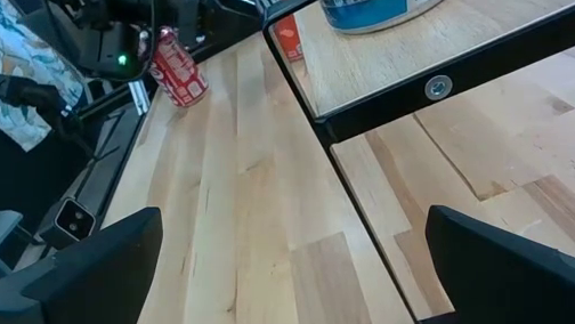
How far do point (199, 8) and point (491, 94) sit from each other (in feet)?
1.004

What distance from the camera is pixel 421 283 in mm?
224

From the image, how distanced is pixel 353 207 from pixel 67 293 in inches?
9.73

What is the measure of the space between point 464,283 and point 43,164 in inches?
115.88

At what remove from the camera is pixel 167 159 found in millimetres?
498

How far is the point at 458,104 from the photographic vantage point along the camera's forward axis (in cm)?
32.0

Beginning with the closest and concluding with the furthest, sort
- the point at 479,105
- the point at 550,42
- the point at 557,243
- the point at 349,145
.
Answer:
the point at 550,42
the point at 557,243
the point at 479,105
the point at 349,145

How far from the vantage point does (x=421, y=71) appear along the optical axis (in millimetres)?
111

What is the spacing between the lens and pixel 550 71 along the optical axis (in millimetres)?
302

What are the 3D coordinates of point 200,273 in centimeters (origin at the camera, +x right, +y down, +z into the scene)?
(-7.5, 9.5, 31.2)

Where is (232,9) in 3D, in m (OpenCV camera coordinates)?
(-0.066, -0.181, 0.439)

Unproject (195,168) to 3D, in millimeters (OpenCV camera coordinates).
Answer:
(-112, 8, 444)

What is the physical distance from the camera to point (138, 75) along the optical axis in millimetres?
457

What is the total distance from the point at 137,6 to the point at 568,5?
0.438 meters

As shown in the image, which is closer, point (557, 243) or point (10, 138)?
point (557, 243)

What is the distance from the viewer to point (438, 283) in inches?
8.65

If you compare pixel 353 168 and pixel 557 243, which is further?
pixel 353 168

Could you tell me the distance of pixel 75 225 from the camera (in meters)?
0.528

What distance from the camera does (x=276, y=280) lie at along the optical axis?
10.75 inches

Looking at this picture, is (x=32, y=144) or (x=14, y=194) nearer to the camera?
(x=14, y=194)

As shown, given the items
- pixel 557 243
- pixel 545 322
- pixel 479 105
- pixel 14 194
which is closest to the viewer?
pixel 545 322

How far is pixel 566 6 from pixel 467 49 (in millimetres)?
26

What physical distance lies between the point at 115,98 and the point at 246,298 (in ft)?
2.364
